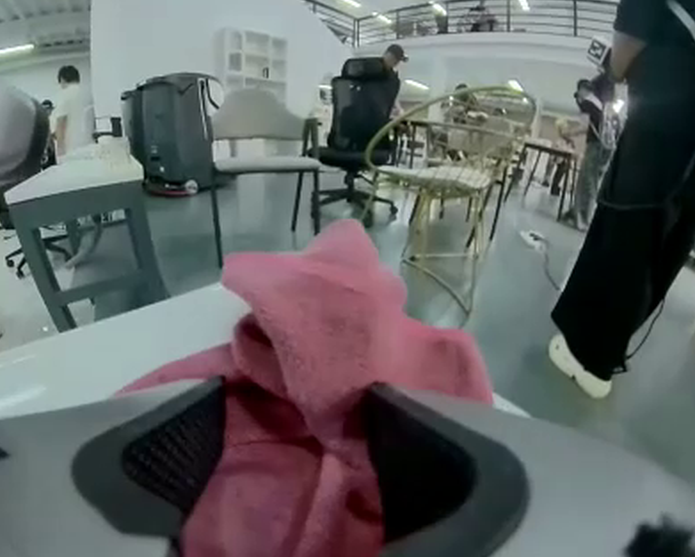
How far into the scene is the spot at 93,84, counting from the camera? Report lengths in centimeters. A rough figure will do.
~127 centimeters

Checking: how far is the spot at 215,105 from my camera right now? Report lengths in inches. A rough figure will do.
~72 inches

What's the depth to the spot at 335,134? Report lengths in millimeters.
~1800 millimeters

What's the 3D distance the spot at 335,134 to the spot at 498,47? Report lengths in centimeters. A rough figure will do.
~460 centimeters

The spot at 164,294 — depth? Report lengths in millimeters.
~789 millimeters

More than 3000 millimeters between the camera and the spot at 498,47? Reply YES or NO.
YES

